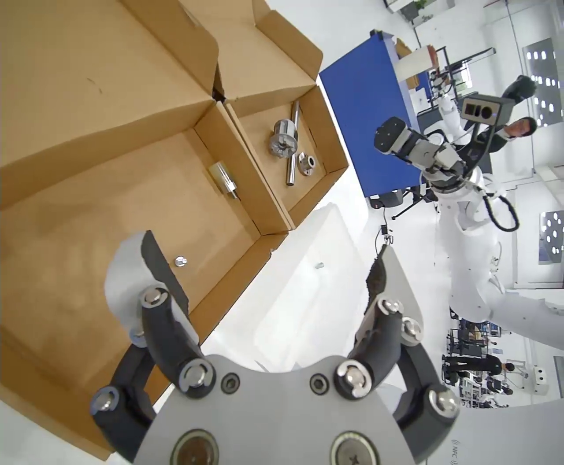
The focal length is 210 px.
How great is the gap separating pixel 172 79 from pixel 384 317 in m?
0.312

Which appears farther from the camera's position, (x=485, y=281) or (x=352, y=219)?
(x=352, y=219)

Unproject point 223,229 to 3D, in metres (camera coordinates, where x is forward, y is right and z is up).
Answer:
(0.325, -0.078, 0.012)

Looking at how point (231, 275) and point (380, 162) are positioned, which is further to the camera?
point (380, 162)

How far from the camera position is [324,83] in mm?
891

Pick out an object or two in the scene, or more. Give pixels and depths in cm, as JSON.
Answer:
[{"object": "stepped pin", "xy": [224, 179], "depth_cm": 31.5}, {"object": "lone screw", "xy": [320, 266], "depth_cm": 50.3}]

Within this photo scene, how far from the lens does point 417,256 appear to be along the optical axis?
377.4 centimetres

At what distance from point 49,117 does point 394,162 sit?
109.6 centimetres

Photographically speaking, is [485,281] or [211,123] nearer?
[211,123]

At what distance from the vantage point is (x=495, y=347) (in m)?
4.637

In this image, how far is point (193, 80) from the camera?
25.3cm

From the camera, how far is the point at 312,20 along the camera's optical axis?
2.075 m

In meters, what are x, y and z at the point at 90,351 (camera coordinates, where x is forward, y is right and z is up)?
(0.193, -0.179, -0.112)

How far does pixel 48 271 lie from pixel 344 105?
107.6 centimetres

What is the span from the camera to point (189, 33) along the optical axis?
229mm

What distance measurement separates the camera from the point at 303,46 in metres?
0.446

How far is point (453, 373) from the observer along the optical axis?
14.329ft

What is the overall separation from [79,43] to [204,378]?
0.316 metres
